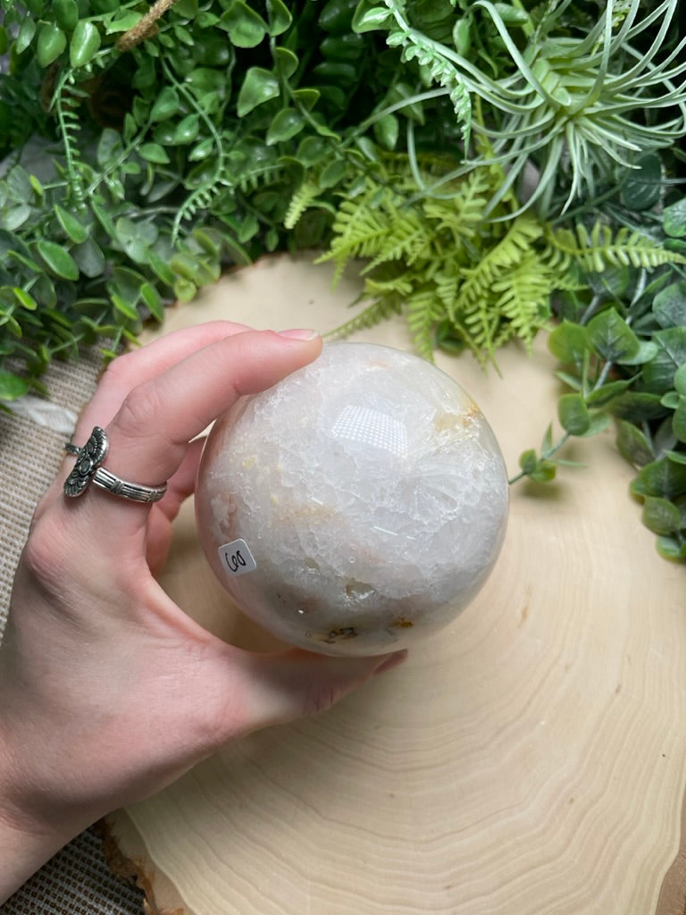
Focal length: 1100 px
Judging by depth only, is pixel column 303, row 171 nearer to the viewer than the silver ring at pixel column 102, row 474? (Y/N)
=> N.
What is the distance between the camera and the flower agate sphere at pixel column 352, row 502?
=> 264 millimeters.
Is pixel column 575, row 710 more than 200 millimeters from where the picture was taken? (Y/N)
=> Y.
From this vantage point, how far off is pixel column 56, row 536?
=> 282 millimeters.
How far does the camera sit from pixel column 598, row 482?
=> 350 millimeters.
